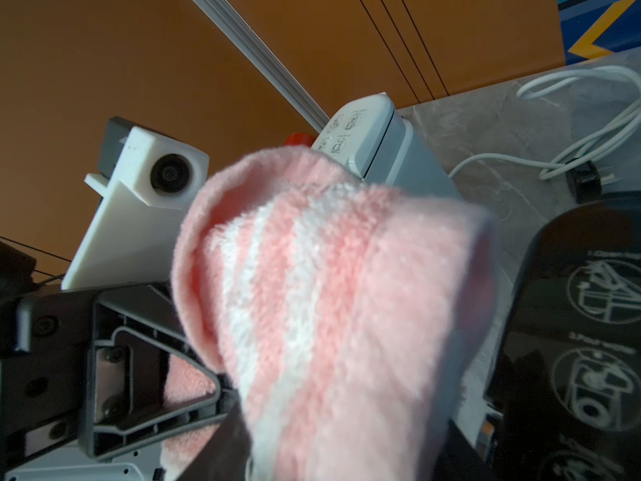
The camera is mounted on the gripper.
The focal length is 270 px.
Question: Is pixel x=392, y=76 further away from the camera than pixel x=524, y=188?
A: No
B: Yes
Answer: B

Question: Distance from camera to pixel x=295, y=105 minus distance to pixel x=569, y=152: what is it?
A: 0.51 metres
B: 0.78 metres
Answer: A

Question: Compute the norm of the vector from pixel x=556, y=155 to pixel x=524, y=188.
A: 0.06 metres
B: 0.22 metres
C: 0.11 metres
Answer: A

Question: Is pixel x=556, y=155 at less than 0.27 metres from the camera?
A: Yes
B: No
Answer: B

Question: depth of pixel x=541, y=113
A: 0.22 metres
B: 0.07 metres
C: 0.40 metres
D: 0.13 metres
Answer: C

